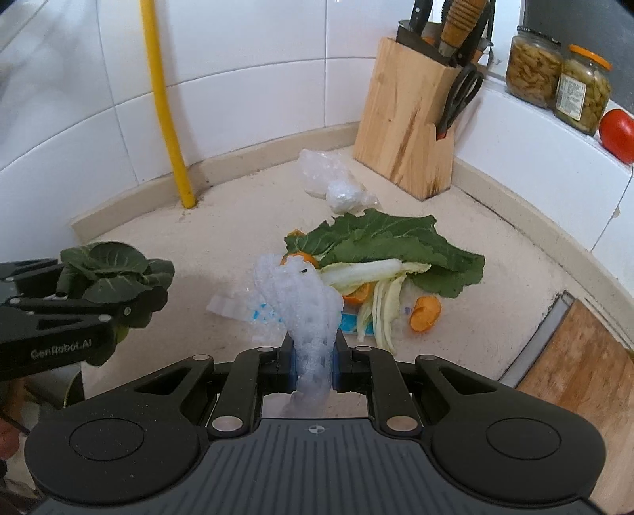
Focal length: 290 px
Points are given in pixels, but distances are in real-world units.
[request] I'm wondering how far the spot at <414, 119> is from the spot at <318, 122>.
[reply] 7.4 in
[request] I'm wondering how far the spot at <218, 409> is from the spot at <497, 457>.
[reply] 2.4 in
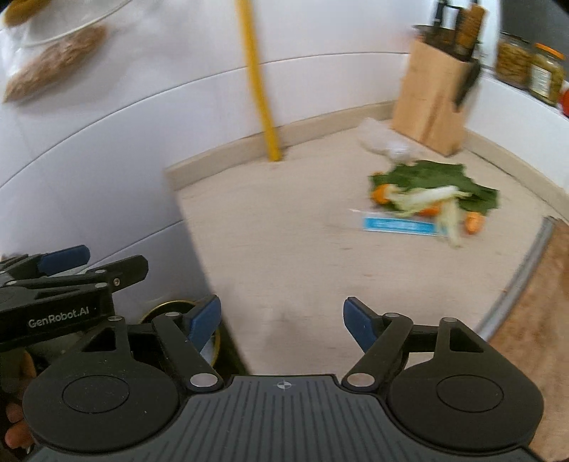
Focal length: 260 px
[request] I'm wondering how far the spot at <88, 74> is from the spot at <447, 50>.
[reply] 21.8 in
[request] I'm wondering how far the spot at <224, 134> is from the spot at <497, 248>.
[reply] 17.7 in
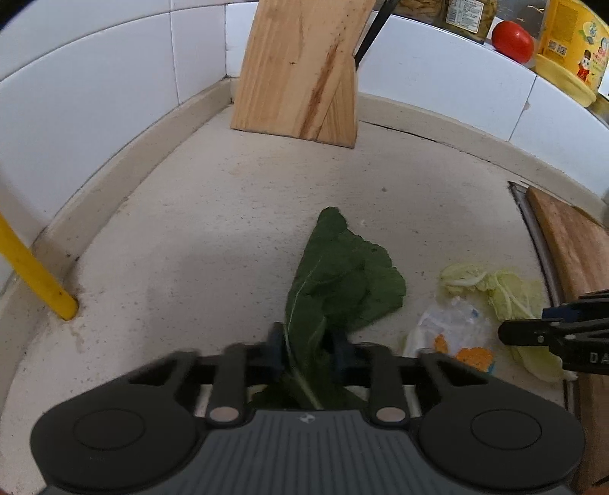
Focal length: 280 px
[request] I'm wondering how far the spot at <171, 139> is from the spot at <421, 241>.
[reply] 11.1 in
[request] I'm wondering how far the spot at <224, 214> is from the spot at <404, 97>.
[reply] 11.6 in
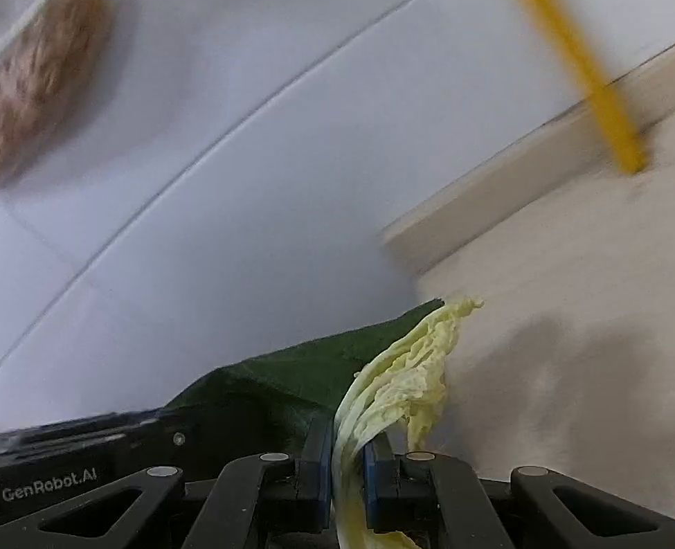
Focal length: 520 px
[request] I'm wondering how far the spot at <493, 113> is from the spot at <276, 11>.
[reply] 6.0 in
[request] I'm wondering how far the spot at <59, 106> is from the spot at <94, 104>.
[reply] 0.9 in
